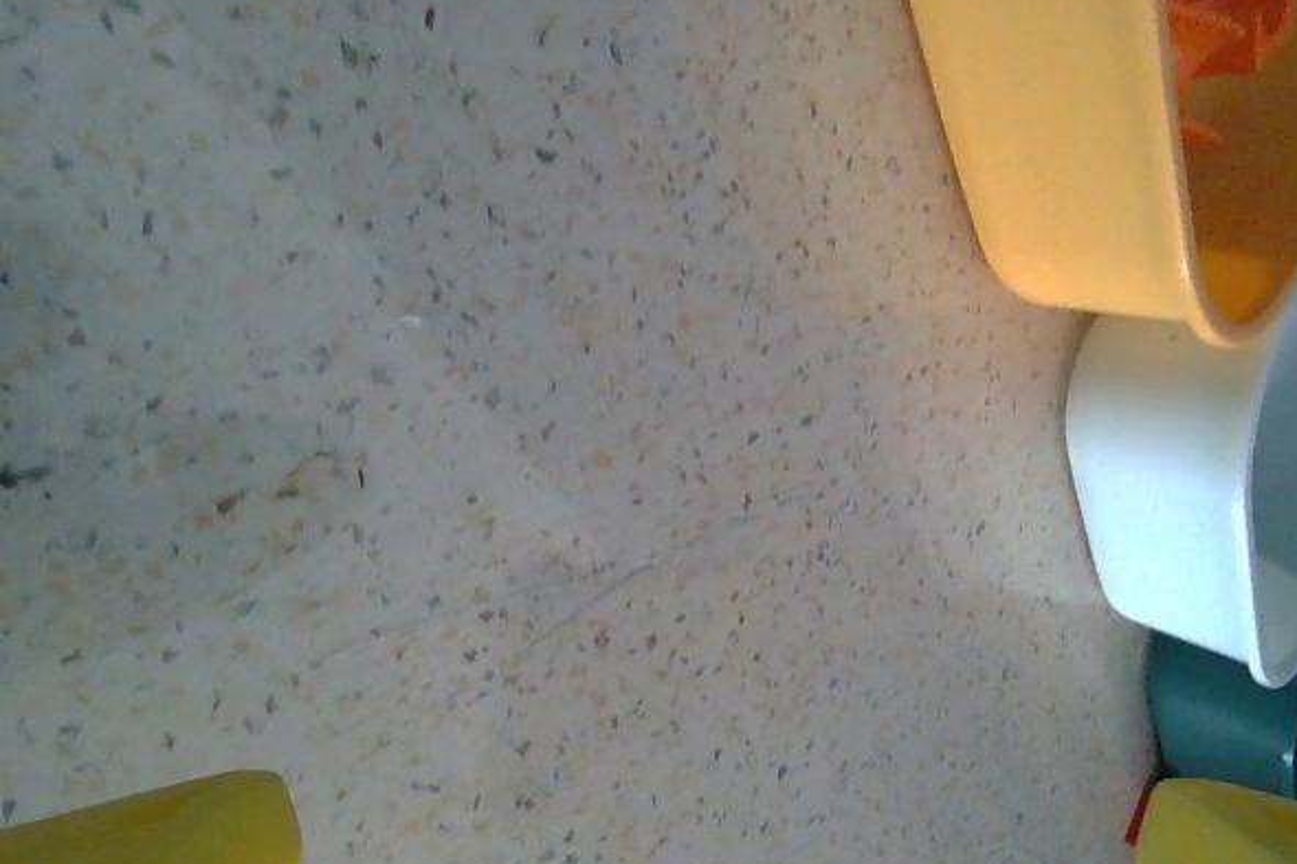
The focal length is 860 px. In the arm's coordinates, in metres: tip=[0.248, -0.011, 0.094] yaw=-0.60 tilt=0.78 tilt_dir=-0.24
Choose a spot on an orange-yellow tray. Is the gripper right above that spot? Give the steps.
Orange-yellow tray: pixel (1056, 176)
Going straight down, the gripper lands at: (398, 616)
Gap right in the picture ≈ 0.150 m
Gap up in the picture ≈ 0.086 m
Picture right, in the arm's axes = (cos(yaw), sin(yaw)) = (cos(-0.60), sin(-0.60)) = (0.825, -0.565)
Picture up, in the arm's axes = (-sin(yaw), cos(yaw)) = (0.565, 0.825)
Move = gap right · picture right + gap up · picture up = 0.150 · (0.825, -0.565) + 0.086 · (0.565, 0.825) = (0.172, -0.014) m
Goal = tip + move = (0.248, -0.011) + (0.172, -0.014) = (0.420, -0.025) m
Length of the move = √(0.172² + (-0.014)²) = 0.173 m
Lined up (within 0.02 m)? 0.173 ≥ 0.02, so no
